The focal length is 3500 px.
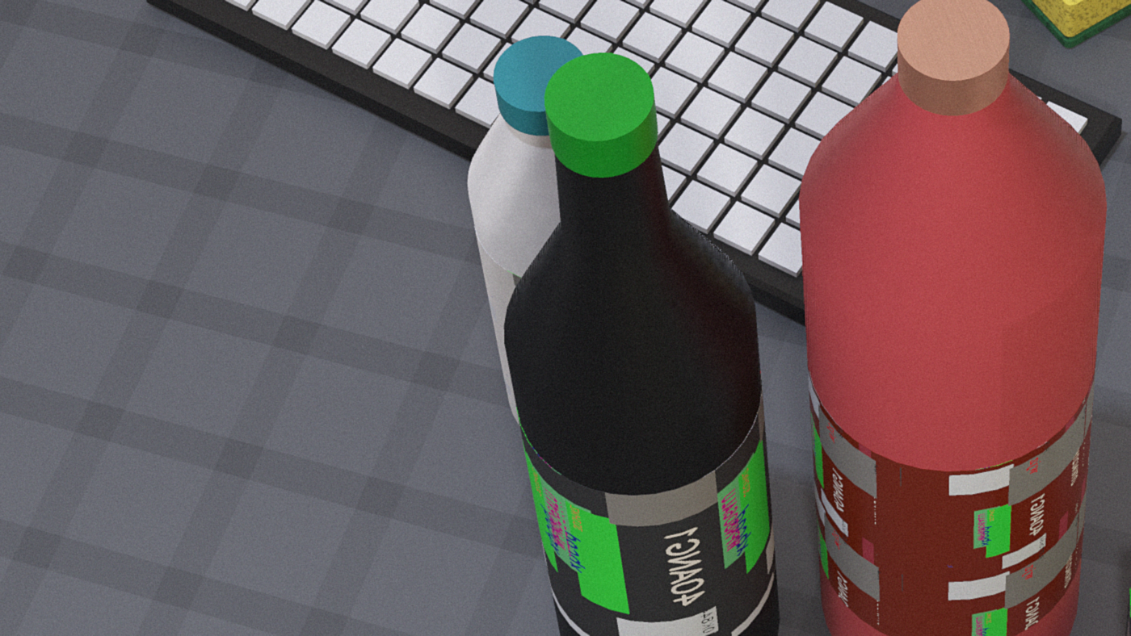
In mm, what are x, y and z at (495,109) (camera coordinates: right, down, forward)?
(-26, -78, 1305)

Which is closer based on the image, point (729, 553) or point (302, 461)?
point (729, 553)

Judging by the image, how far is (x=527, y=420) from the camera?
105.5 centimetres

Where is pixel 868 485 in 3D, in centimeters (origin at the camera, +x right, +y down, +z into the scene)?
(9.3, 5.1, 107.0)

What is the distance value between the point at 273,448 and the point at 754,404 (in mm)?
252

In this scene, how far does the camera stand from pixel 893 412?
40.34 inches

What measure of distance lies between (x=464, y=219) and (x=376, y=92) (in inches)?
2.44

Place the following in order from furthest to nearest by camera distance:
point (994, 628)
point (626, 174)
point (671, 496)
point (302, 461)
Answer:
point (302, 461) > point (994, 628) > point (671, 496) > point (626, 174)

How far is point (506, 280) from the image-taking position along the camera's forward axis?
1.157m

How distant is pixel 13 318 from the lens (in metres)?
1.294

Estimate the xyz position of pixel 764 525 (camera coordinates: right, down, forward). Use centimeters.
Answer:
(6.4, 6.6, 112.2)

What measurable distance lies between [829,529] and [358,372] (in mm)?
220

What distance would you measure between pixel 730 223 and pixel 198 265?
19.9 centimetres

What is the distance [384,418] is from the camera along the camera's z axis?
125.6cm

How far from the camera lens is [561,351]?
101.8 cm

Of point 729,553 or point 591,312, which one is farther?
point 729,553

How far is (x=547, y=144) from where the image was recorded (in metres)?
1.109

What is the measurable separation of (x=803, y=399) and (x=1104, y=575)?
12.6cm

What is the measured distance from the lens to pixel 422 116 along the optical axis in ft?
4.300

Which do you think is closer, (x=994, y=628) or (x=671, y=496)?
(x=671, y=496)

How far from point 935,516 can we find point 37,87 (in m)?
0.451

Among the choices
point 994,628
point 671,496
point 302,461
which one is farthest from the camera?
point 302,461

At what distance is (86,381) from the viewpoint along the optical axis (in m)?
1.276
